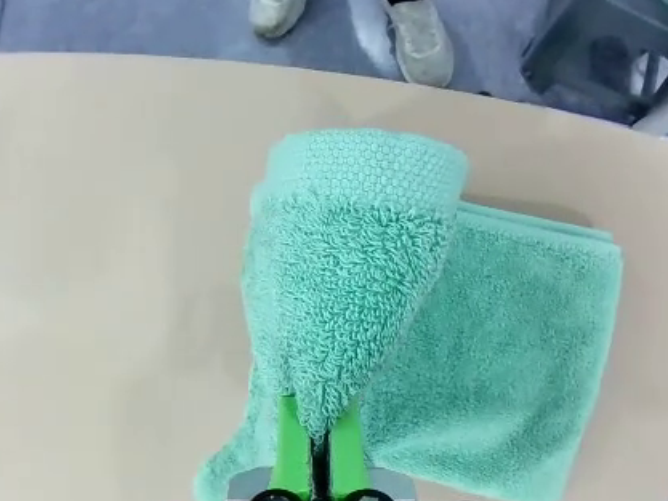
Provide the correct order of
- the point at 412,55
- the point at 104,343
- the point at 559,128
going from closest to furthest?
1. the point at 559,128
2. the point at 104,343
3. the point at 412,55

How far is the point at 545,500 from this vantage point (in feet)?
1.056

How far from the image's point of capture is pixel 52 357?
0.390 metres

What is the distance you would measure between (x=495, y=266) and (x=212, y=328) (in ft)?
0.608

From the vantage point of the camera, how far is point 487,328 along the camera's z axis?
0.333m

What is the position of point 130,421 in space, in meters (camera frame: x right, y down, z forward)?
(-0.144, 0.121, 0.381)

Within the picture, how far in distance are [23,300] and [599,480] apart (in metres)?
0.435

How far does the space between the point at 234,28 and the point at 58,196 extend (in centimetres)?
103.6

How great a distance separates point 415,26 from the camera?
114.8cm

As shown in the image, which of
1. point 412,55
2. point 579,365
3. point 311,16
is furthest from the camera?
point 311,16

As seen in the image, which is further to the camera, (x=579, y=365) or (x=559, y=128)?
(x=559, y=128)

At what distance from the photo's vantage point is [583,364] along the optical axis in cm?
32.1

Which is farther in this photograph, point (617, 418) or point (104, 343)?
point (104, 343)

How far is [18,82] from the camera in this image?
403 millimetres

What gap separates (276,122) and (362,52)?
97.2cm

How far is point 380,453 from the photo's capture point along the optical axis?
323 mm

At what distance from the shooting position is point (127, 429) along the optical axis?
1.250 ft

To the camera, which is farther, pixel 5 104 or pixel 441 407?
pixel 5 104

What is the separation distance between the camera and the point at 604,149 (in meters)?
0.348

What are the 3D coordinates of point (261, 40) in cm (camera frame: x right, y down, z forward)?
(-16.4, -49.4, 129.6)

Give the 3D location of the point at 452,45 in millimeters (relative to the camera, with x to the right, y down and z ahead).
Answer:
(261, -449, 1202)

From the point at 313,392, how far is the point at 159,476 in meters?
0.302
